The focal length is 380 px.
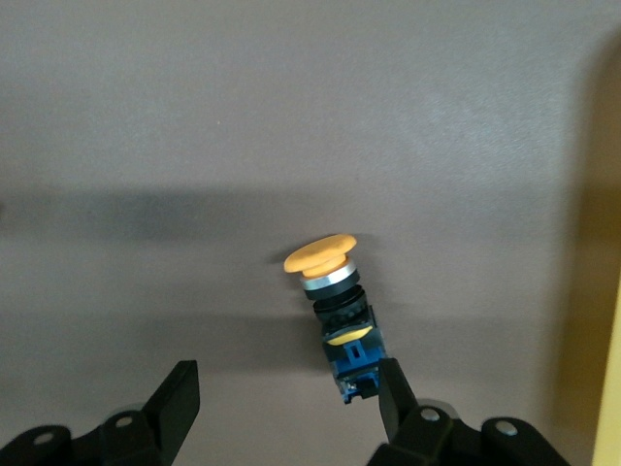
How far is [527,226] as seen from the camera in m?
0.20

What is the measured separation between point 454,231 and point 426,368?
0.08 metres

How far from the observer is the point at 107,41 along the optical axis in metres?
0.20

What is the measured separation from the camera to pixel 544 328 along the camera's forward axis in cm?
20.6

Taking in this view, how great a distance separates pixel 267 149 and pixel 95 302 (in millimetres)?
138

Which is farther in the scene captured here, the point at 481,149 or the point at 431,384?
the point at 431,384

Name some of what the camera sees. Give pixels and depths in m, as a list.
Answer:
- orange-yellow cap (320, 255): 0.185 m

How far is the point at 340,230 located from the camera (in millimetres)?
209

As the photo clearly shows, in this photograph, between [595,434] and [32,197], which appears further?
[32,197]

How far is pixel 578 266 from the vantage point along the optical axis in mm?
199

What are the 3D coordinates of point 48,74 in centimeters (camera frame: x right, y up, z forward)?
(-14.5, 8.8, 20.4)

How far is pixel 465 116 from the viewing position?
19.4cm

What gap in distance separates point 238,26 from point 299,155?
7.4cm

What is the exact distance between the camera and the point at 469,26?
0.19 metres

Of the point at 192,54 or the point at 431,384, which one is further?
the point at 431,384

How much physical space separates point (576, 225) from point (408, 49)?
5.00 inches

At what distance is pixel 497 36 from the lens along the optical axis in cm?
18.7

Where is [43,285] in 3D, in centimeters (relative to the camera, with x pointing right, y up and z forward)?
(-16.3, -3.1, 22.4)
